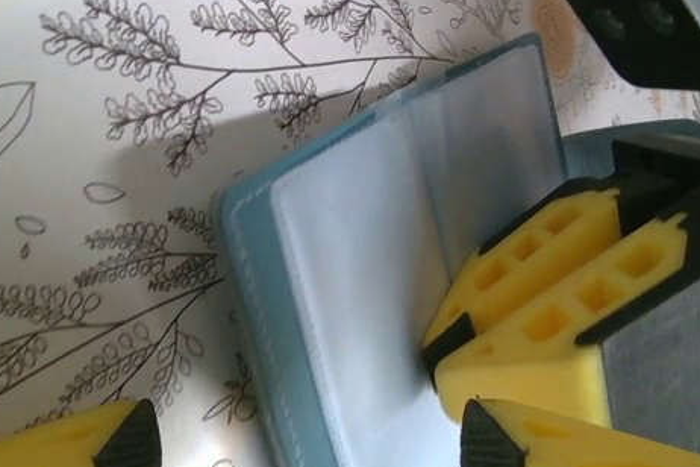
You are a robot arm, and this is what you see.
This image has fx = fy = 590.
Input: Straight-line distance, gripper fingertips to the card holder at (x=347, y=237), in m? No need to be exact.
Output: 0.05 m
